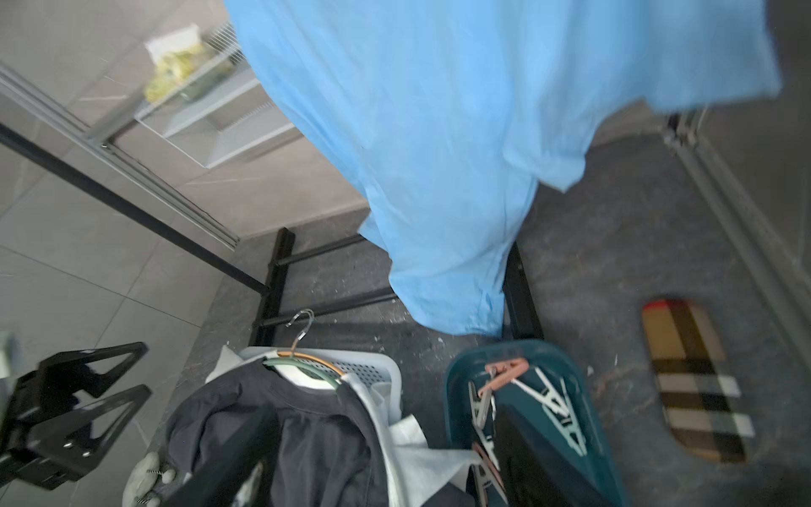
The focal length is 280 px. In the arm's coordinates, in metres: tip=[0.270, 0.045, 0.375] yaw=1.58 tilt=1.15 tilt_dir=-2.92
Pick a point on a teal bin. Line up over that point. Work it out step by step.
Teal bin: pixel (595, 465)
Going straight down, the gripper lands at: (509, 463)
Gap right in the picture ≈ 0.093 m
Gap up in the picture ≈ -0.003 m
Picture right, in the arm's axes = (cos(yaw), sin(yaw)) = (cos(1.58), sin(1.58)) = (-0.009, 1.000)
Picture up, in the arm's axes = (-sin(yaw), cos(yaw)) = (-1.000, -0.009)
Move = gap right * picture right + gap up * picture up = 0.093 * (-0.009, 1.000) + (-0.003) * (-1.000, -0.009) = (0.002, 0.093) m
Target = tip + move = (0.270, 0.045) + (0.002, 0.093) = (0.272, 0.138) m
Distance to move = sqrt(0.002^2 + 0.093^2) = 0.093 m
Lined up before the move (within 0.02 m)? 0.093 >= 0.02, so no
